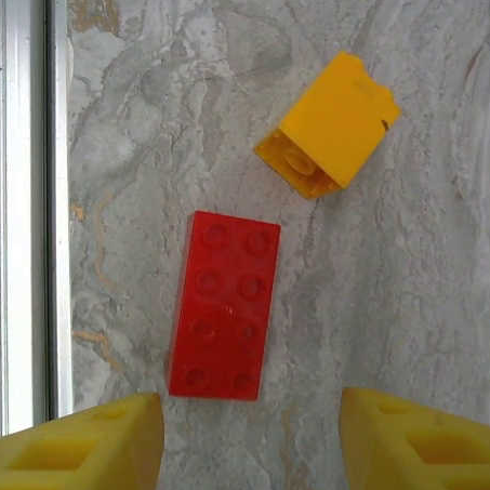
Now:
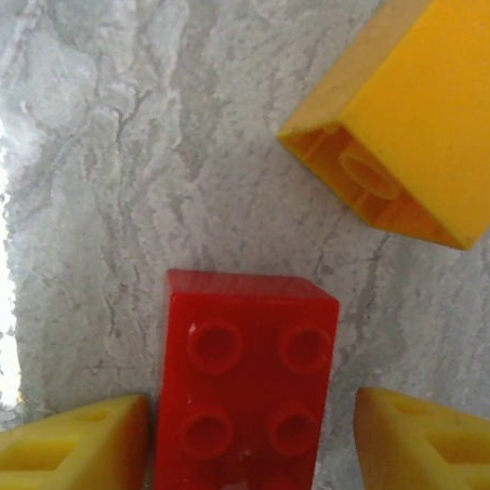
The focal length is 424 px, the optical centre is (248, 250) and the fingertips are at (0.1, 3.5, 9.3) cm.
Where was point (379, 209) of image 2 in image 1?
[309, 185]
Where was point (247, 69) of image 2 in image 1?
[236, 116]
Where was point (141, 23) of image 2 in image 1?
[184, 94]
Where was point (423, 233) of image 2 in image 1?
[326, 187]
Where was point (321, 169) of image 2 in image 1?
[277, 165]
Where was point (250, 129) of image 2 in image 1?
[238, 145]
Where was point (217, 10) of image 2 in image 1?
[221, 88]
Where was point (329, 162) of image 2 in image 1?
[280, 160]
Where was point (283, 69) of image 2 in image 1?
[255, 116]
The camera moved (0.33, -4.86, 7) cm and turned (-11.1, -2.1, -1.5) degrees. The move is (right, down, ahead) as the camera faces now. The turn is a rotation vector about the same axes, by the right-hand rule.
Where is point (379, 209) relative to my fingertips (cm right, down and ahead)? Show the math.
Same point in image 1: (309, 185)
Lens distortion: small
Without the rotation = (309, 185) rotated by (11.1, 2.1, 1.5) degrees = (331, 98)
Disparity in y = 98 - 209 = -111 px
Pixels from centre = 98 - 250 = -152 px
Depth = (focal length × move down - pixels from centre × move ahead) / disparity = (424 × (-4.86) - (-152) × 7) / (-111) = (-2060.64 - (-1064)) / (-111) = -996.64 / (-111) = 9.0 cm
Right of the camera = (x - centre x) × depth / focal length = (379 - 248) × 9.0 / 424 = 2.8 cm
Down from the camera = (y - centre y) × depth / focal length = (209 - 250) × 9.0 / 424 = -0.9 cm
Offset = (right, down, depth) - fingertips = (2.8, -0.9, 9.0) - (0.1, 3.5, 9.3) = (2.7, -4.4, -0.3) cm
Would the fingertips close on that exact spot? no
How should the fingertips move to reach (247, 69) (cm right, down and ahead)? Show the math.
Same point in image 1: (236, 116)
Lens distortion: small
Without the rotation = (236, 116) rotated by (11.1, 2.1, 1.5) degrees = (256, 18)
Disparity in y = 18 - 69 = -51 px
Pixels from centre = 18 - 250 = -232 px
Depth = (focal length × move down - pixels from centre × move ahead) / disparity = (424 × (-4.86) - (-232) × 7) / (-51) = (-2060.64 - (-1624)) / (-51) = -436.64 / (-51) = 8.6 cm
Right of the camera = (x - centre x) × depth / focal length = (247 - 248) × 8.6 / 424 = 0.0 cm
Down from the camera = (y - centre y) × depth / focal length = (69 - 250) × 8.6 / 424 = -3.7 cm
Offset = (right, down, depth) - fingertips = (0.0, -3.7, 8.6) - (0.1, 3.5, 9.3) = (-0.1, -7.2, -0.7) cm
Would the fingertips close on that exact spot? no
